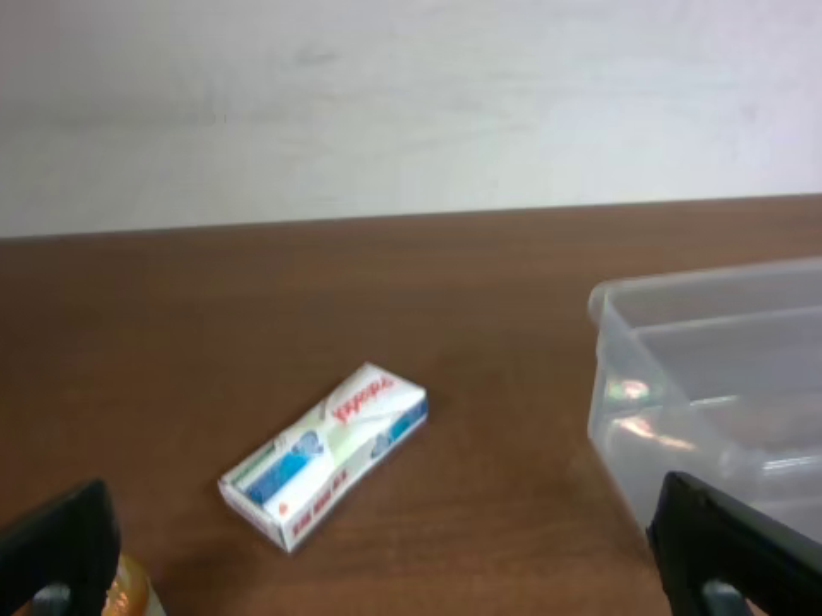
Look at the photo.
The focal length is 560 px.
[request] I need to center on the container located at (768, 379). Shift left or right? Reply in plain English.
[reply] Relative to the gripper, the container located at (768, 379) is on the right.
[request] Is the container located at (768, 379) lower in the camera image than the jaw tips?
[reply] No.
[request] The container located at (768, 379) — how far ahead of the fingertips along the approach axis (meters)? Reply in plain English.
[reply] Looking down the gripper's axis, the fingertips are behind the container located at (768, 379) by 0.233 metres.
